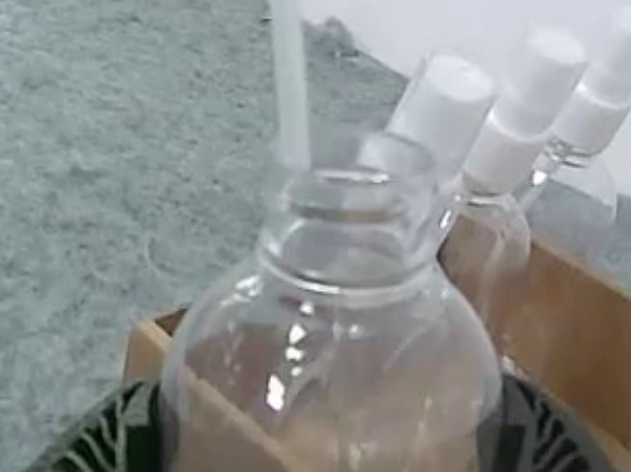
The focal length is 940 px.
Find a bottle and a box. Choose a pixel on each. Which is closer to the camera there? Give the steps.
Bottle: pixel (332, 384), depth: about 11.2 cm
Box: pixel (588, 342), depth: about 33.1 cm
Comparison: 11.2 < 33.1
Closer to the camera: bottle
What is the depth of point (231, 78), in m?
0.522
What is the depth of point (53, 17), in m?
0.540
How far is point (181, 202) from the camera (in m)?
0.404
